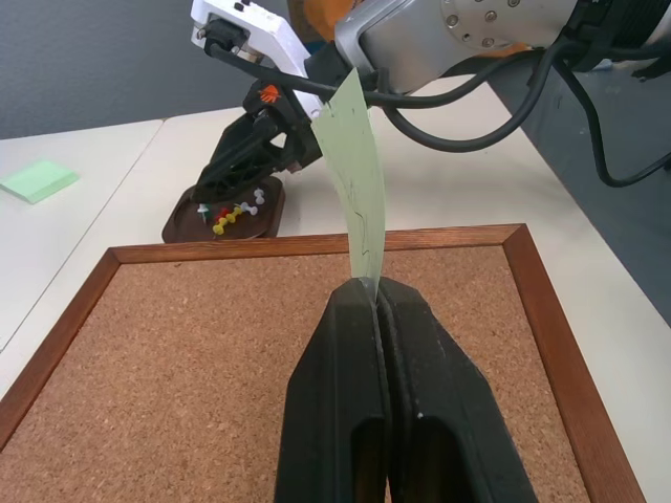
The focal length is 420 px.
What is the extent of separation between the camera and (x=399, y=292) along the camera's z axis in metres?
0.08

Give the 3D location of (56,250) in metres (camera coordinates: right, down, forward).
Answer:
(-0.251, -0.002, 0.367)

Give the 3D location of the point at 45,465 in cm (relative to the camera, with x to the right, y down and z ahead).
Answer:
(-13.4, 9.8, 18.8)

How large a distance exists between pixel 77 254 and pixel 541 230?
0.38 metres

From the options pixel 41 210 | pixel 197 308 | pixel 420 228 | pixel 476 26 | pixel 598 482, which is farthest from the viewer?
pixel 41 210

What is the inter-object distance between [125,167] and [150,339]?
31.1cm

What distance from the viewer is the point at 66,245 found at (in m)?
0.37

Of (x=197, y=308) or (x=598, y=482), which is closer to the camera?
(x=598, y=482)

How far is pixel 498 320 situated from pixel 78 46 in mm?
756

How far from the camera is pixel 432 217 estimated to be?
0.31 meters

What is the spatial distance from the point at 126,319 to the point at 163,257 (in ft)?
0.18

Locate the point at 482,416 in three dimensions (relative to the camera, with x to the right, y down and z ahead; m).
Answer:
(0.021, 0.024, 0.059)

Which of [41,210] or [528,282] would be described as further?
[41,210]

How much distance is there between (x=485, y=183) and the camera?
1.097ft

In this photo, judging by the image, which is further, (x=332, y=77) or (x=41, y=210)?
(x=41, y=210)

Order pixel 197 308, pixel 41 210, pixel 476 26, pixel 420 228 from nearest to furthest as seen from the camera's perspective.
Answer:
1. pixel 476 26
2. pixel 197 308
3. pixel 420 228
4. pixel 41 210

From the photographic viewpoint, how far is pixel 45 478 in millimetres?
184

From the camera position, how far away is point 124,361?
0.23 metres

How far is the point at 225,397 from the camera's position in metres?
0.20

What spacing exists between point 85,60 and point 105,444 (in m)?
0.69

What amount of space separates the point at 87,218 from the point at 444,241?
1.123 ft

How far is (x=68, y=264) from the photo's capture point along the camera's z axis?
348 millimetres

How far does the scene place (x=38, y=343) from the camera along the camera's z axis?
0.29 m
